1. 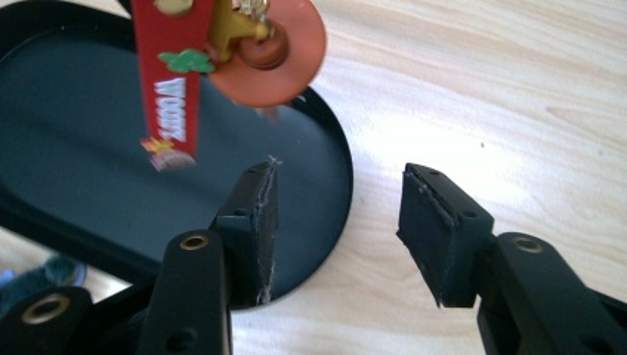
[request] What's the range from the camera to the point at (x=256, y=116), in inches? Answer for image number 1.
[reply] 8.8 inches
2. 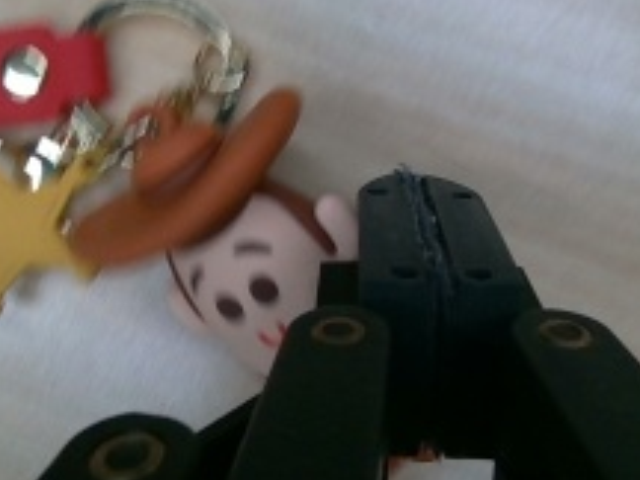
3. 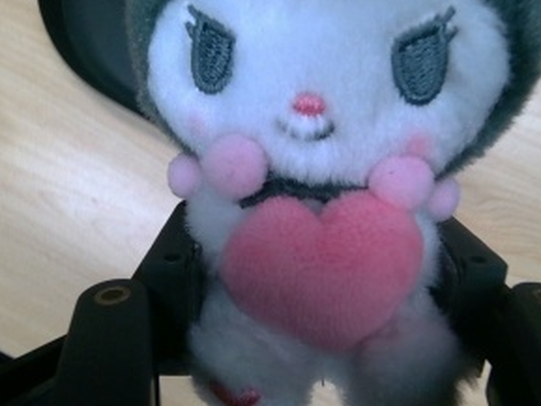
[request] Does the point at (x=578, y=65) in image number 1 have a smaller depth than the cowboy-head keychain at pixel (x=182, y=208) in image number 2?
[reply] nope
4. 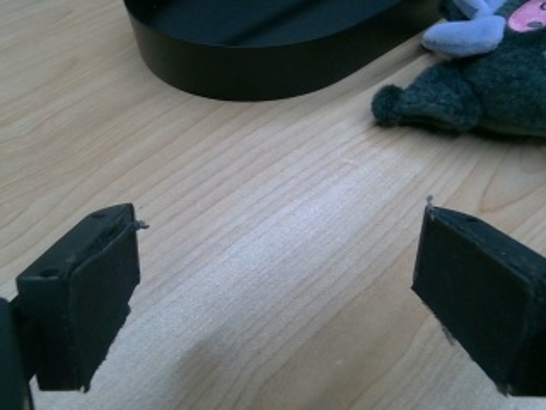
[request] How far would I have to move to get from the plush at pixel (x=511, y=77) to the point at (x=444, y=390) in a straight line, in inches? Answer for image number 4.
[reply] 4.6 inches
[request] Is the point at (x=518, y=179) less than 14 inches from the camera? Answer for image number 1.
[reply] yep
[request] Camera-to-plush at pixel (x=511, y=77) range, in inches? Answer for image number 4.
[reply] 5.8 inches
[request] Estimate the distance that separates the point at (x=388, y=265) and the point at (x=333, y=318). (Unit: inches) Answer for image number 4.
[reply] 1.1 inches
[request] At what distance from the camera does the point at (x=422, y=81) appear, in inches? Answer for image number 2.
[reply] 4.6 inches
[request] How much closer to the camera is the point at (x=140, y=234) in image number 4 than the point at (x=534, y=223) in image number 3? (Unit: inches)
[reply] 5.8 inches
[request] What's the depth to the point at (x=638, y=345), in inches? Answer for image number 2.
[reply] 4.8 inches
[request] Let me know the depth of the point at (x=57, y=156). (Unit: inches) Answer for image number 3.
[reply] 12.1 inches
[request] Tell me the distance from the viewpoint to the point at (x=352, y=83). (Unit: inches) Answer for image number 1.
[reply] 9.0 inches
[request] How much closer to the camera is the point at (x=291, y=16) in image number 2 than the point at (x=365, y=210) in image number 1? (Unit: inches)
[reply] 3.8 inches
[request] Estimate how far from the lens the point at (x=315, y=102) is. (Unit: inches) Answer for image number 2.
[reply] 4.6 inches
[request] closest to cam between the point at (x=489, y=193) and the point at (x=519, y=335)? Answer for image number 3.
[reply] the point at (x=519, y=335)
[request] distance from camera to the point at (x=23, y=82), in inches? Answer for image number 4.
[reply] 8.0 inches
